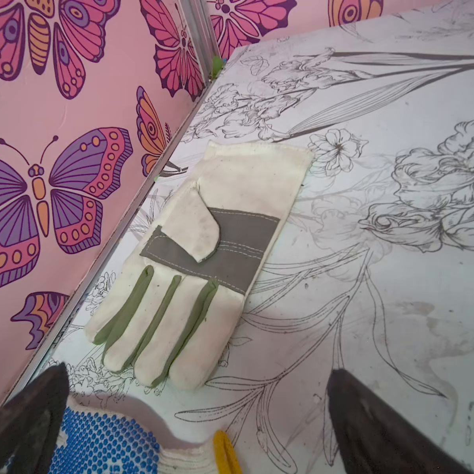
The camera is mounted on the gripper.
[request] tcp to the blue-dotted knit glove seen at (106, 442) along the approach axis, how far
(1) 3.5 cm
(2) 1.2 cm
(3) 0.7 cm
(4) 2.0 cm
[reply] (1) 3.5 cm
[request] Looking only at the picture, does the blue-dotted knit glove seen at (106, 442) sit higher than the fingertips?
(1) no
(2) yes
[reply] (1) no
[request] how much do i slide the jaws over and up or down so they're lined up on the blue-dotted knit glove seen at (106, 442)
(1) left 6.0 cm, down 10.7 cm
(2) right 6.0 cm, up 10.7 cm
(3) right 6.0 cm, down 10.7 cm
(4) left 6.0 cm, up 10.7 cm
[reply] (1) left 6.0 cm, down 10.7 cm
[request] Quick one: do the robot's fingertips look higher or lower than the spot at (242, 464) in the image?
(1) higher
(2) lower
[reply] (1) higher
